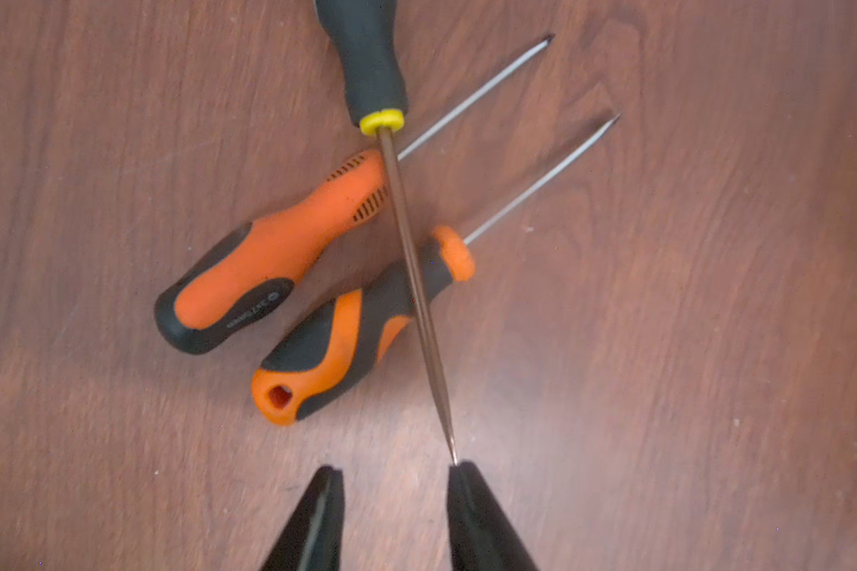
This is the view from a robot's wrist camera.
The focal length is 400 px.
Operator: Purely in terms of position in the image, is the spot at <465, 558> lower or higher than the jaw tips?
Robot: The spot at <465, 558> is lower in the image.
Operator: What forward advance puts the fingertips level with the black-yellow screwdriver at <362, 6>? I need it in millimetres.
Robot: 65 millimetres.
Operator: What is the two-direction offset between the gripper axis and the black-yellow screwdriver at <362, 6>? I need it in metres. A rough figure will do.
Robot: Shift 0.01 metres to the left and 0.09 metres up.
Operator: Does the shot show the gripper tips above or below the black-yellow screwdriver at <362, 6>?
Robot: The gripper tips appear below the black-yellow screwdriver at <362, 6> in the shot.
